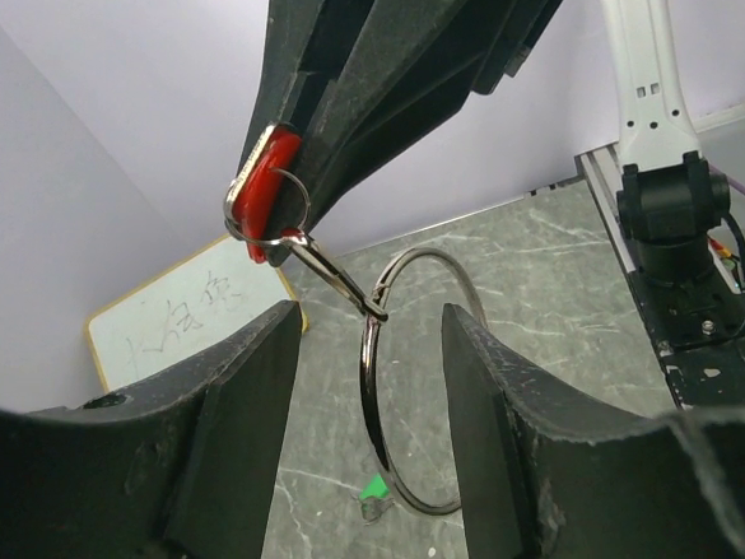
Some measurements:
How far is the fingertip position from the green key near (375, 489)? (in m) -> 0.396 metres
What's the horizontal offset of the red key near (261, 203) from the tool tip in this view? (in m) -> left: 0.029 metres
What depth does the camera see the red key near (261, 203) at? (in m) -> 0.109 metres
